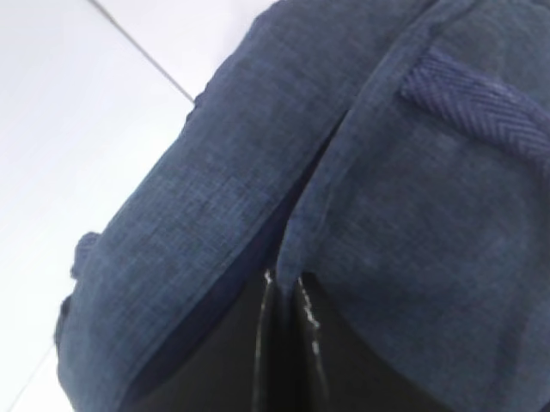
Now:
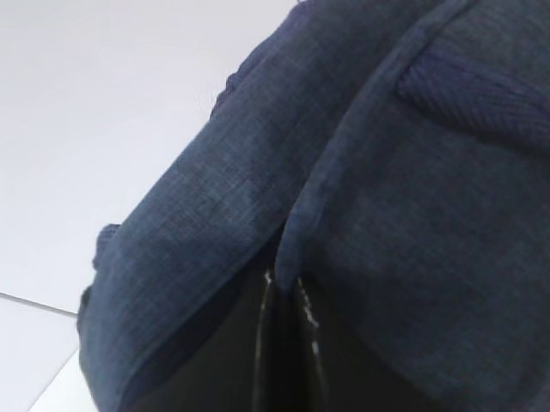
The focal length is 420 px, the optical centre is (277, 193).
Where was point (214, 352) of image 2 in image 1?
on the gripper
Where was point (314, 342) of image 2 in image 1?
on the gripper
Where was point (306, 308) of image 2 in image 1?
on the gripper
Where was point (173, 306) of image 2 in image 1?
moved
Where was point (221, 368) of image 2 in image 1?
on the gripper
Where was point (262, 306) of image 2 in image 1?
on the gripper
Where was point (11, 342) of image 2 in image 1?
out of view
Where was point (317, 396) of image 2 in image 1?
on the gripper
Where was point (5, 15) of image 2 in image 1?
out of view
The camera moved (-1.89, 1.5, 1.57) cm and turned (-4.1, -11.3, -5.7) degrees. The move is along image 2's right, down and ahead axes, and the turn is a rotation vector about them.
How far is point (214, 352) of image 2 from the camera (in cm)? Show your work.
Match in image 1: it moves with the camera, so can't triangulate
Depth by eye ~ 7.9 cm
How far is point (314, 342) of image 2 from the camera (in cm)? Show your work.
Match in image 1: it moves with the camera, so can't triangulate
Depth by eye ~ 8.1 cm
